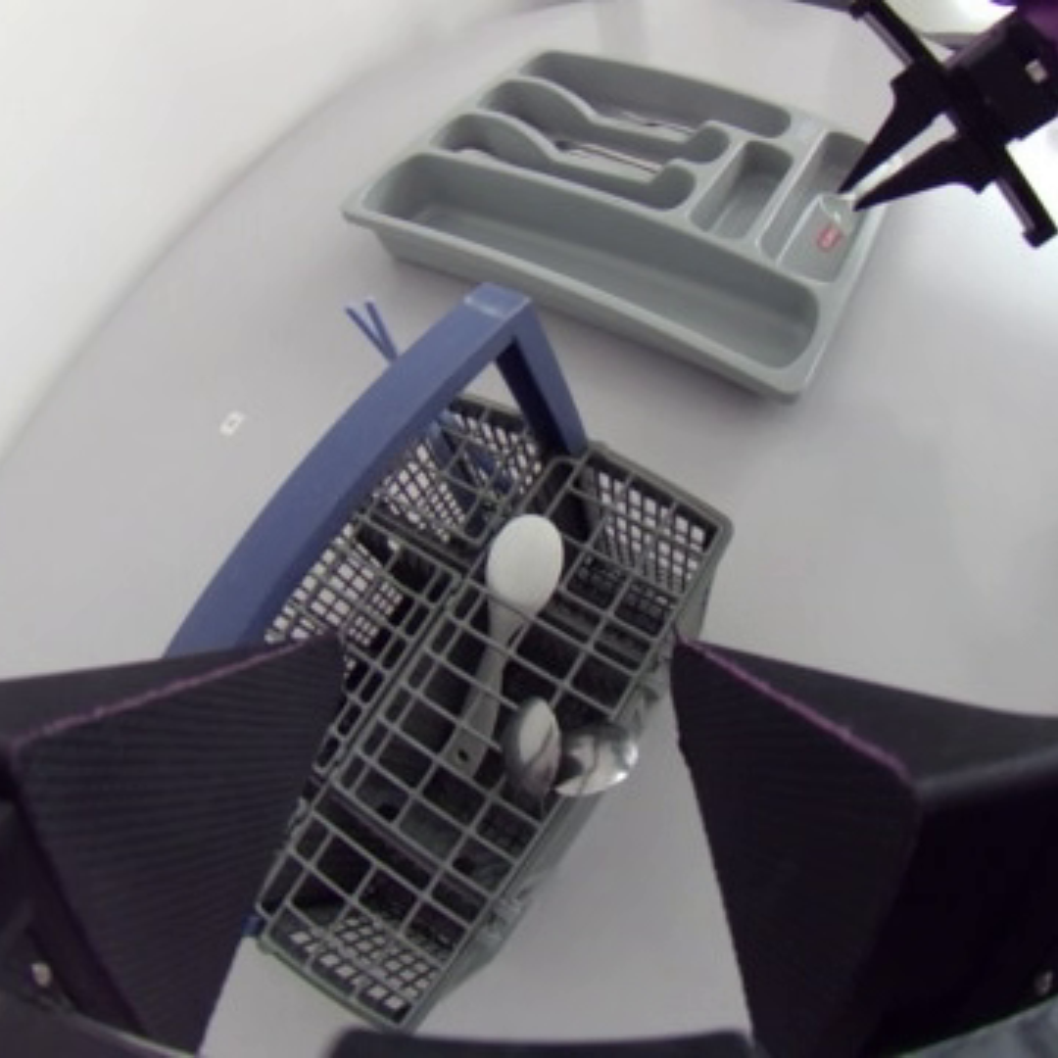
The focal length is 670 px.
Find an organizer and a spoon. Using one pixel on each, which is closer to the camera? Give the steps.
Organizer: pixel (718, 263), depth ≈ 41.0 cm
Spoon: pixel (527, 545), depth ≈ 22.7 cm
Depths: 22.7 < 41.0
Closer to the camera: spoon
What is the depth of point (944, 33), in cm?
62.6
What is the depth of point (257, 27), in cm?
57.2
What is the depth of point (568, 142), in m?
0.542
